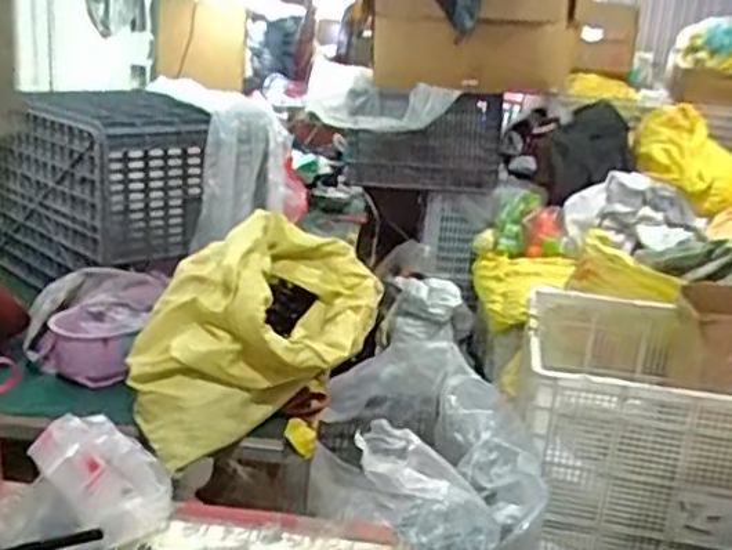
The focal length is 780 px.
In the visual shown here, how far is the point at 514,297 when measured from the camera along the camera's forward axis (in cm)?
251.5

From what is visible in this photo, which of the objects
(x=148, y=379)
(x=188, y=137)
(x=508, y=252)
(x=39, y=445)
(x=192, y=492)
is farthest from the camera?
(x=508, y=252)

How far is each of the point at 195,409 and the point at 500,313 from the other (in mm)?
1546

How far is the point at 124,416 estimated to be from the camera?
1324 mm

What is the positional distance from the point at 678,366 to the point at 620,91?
26.27 inches

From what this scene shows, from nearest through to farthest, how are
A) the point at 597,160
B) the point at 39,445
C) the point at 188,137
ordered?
the point at 39,445 → the point at 188,137 → the point at 597,160

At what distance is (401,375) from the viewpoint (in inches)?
79.33

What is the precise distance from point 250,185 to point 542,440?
937 mm

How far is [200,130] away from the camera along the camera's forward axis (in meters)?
1.364

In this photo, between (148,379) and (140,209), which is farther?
(140,209)

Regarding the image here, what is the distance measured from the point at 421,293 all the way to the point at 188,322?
1494 millimetres

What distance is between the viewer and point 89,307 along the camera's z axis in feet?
4.347

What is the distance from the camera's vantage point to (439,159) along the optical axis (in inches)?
83.07

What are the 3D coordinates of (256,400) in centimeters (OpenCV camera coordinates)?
(-16.8, 19.1, 120.0)

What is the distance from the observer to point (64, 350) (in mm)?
1276

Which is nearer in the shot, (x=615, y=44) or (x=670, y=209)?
(x=615, y=44)

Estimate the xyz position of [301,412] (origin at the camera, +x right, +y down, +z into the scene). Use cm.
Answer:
(-10.3, 22.1, 126.3)

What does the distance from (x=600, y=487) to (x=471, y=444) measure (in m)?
0.347

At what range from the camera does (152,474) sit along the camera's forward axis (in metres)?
0.924

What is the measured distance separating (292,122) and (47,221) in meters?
0.899

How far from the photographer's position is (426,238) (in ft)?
8.375

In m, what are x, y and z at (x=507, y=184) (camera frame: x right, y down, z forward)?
(0.427, -0.273, 2.364)

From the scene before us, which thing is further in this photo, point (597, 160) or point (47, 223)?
point (597, 160)
